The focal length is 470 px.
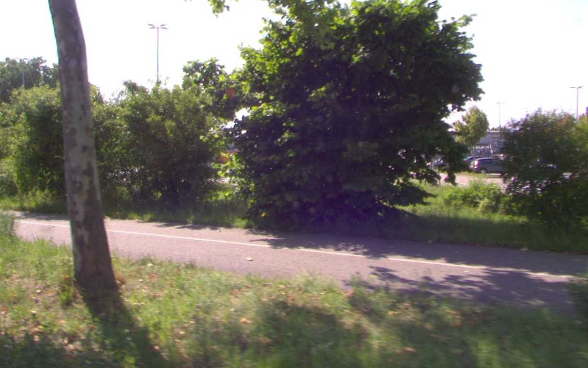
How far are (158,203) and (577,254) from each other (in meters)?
10.6

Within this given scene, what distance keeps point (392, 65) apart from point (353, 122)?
1.42 meters

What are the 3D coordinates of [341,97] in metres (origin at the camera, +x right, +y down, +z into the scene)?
(1.03, -1.83, 10.17)

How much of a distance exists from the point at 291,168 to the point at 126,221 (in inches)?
202

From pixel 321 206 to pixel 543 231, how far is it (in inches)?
165

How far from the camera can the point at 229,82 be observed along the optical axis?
11.0m

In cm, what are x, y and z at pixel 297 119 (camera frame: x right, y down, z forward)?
(7, -131, 984)

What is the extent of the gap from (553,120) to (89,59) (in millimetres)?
8669

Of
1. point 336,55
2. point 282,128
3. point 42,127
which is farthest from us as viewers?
point 42,127

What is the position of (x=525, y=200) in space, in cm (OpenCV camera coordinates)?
(433, 30, 894)

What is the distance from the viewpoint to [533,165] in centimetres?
917

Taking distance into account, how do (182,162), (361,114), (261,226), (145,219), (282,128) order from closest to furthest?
(361,114), (261,226), (282,128), (145,219), (182,162)

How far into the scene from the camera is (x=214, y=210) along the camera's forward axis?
1251cm

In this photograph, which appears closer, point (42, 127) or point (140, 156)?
point (140, 156)

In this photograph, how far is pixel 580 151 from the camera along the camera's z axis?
8.85 metres

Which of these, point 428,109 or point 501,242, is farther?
point 428,109

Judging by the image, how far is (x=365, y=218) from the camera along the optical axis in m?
10.7

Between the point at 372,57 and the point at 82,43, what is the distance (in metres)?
5.79

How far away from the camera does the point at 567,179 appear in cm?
864

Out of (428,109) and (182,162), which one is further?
(182,162)

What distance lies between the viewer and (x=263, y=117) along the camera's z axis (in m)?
10.2

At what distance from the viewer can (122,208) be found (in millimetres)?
14413

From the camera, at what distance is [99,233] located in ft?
15.2
